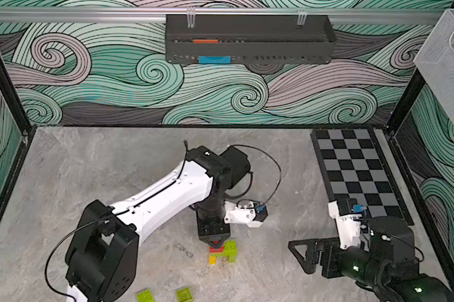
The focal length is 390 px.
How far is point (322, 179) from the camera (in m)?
1.104
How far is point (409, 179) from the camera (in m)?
1.173
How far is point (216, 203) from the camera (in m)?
0.745
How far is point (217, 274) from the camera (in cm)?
92.4
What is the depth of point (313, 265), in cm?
71.8
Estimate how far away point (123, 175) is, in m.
1.113
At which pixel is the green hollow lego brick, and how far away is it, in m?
(185, 296), 0.870 m
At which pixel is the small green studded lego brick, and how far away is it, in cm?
(145, 298), 86.8 cm
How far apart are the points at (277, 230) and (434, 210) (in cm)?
46.1
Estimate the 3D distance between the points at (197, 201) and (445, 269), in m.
0.708
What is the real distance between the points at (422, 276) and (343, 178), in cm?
46.0
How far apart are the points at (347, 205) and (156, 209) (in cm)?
36.8
